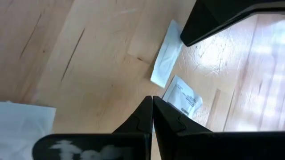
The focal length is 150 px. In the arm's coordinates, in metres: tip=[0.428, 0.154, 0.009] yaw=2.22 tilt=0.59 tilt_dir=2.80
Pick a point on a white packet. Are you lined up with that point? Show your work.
White packet: at (183, 99)
Spot straight below the gripper: (144, 99)
Gap right in the image ≈ 0.048 m
Gap up in the image ≈ -0.003 m
Image right, in the arm's axes = (cos(yaw), sin(yaw)) = (cos(2.22), sin(2.22)) = (-0.605, 0.797)
Image up, in the arm's axes = (-sin(yaw), cos(yaw)) = (-0.797, -0.605)
Move = gap right · image right + gap up · image up = 0.048 · (-0.605, 0.797) + (-0.003) · (-0.797, -0.605) = (-0.027, 0.040) m
Target = tip + move = (0.428, 0.154) + (-0.027, 0.040) = (0.401, 0.194) m
Distance to move = √((-0.027)² + 0.040²) = 0.048 m
Lined up (within 0.02 m)? 0.048 ≥ 0.02, so no
